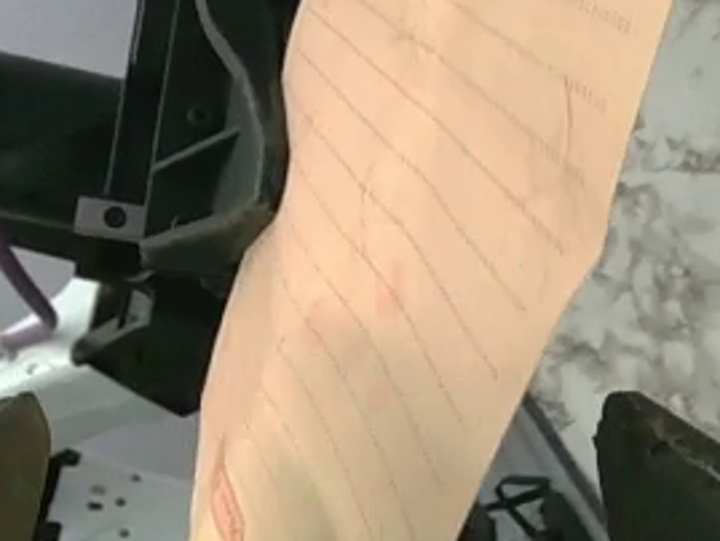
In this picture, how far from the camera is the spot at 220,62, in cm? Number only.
28
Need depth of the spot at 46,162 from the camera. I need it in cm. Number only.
34
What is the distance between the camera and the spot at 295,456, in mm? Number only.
167
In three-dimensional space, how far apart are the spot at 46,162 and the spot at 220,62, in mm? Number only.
96
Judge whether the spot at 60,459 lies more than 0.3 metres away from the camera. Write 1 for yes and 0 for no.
1
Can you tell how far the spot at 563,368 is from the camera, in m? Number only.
0.80
